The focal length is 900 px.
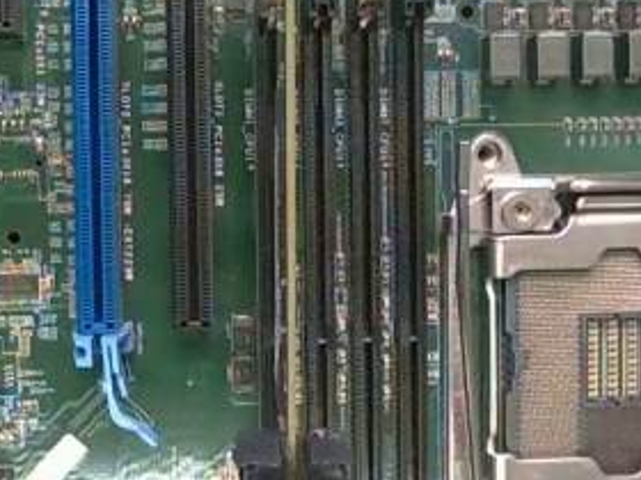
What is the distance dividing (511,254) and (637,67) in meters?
0.050

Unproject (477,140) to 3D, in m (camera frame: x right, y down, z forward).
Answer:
(0.035, -0.023, 0.208)

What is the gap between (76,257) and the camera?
19.3 centimetres

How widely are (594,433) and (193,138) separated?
0.372ft

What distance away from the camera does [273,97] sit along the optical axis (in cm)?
20.1

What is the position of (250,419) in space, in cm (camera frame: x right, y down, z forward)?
(-1.6, 4.1, 20.9)

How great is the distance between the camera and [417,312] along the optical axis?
20.9 cm

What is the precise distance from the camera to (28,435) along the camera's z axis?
7.98 inches

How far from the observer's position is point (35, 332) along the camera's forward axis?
20.1 cm

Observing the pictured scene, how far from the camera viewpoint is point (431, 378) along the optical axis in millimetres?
212

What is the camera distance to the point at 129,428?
191mm

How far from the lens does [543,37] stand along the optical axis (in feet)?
0.664

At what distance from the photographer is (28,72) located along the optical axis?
0.195 metres

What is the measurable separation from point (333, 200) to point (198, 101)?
0.037 meters

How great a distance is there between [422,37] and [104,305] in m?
0.092

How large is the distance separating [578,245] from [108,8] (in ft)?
0.383

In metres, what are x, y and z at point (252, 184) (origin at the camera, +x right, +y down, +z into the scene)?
(-0.015, -0.013, 0.204)

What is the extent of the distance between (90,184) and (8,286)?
0.104 feet
